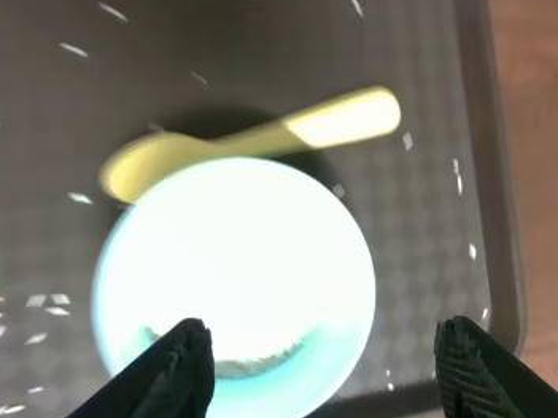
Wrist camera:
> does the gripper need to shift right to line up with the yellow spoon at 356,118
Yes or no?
yes
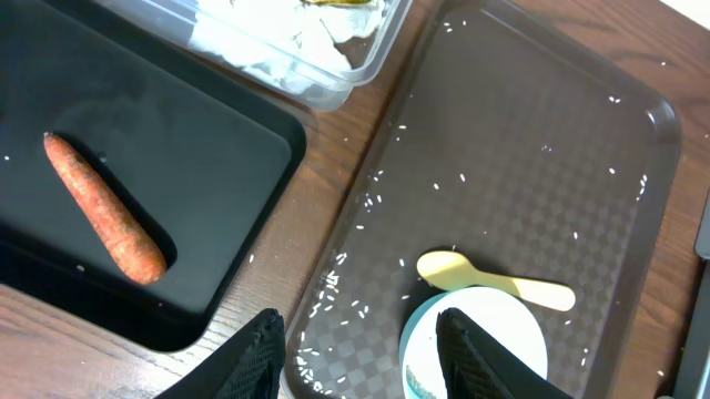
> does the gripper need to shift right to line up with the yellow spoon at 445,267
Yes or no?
yes
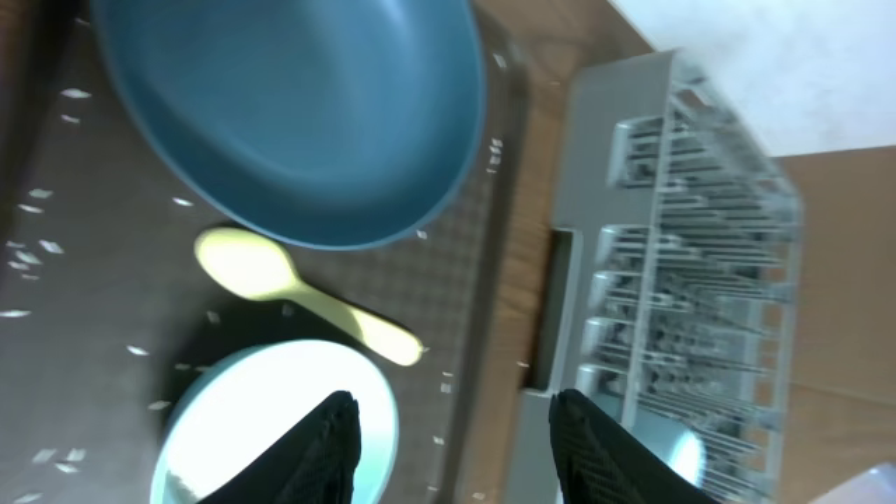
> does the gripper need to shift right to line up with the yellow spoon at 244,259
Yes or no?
no
